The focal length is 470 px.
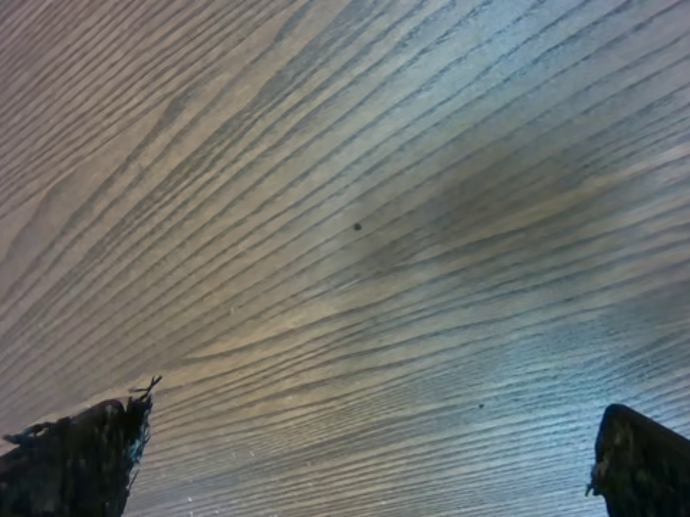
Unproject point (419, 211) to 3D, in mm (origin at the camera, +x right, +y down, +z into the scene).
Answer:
(33, -21, 206)

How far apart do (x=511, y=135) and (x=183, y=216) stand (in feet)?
0.542

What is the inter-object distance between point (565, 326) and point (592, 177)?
0.065 metres

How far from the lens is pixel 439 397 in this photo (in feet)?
0.737

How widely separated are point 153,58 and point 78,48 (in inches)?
1.76

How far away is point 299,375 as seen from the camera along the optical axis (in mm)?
248

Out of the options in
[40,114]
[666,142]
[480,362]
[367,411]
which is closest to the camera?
[666,142]

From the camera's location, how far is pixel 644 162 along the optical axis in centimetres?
17.2

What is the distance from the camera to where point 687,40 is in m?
0.158

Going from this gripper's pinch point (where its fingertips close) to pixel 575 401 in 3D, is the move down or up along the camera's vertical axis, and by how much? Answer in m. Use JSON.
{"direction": "down", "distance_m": 0.030}

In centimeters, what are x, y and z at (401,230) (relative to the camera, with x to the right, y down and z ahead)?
(2.6, -1.3, 21.0)

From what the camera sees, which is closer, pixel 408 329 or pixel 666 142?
pixel 666 142

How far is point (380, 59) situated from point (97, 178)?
167mm

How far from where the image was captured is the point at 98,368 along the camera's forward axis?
11.61 inches

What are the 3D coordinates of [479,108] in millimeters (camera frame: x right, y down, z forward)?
(55, -61, 187)

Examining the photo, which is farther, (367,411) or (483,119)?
(367,411)

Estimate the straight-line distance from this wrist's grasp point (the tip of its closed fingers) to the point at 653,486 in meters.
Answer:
0.051

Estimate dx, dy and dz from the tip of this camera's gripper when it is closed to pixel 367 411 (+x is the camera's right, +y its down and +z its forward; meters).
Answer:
(0.006, 0.044, 0.145)

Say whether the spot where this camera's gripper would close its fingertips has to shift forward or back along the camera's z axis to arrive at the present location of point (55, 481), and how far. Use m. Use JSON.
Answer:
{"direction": "back", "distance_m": 0.022}

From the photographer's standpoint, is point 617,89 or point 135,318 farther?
point 135,318

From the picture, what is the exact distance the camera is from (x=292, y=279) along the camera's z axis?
0.235m

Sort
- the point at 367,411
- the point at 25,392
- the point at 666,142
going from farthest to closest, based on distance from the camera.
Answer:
the point at 25,392 → the point at 367,411 → the point at 666,142

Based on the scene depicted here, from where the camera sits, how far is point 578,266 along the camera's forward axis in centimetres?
18.9

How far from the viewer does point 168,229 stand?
0.826ft

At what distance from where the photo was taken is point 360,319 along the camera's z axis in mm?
228

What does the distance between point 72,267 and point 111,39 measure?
0.428 feet

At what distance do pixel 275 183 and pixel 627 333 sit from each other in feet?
0.559
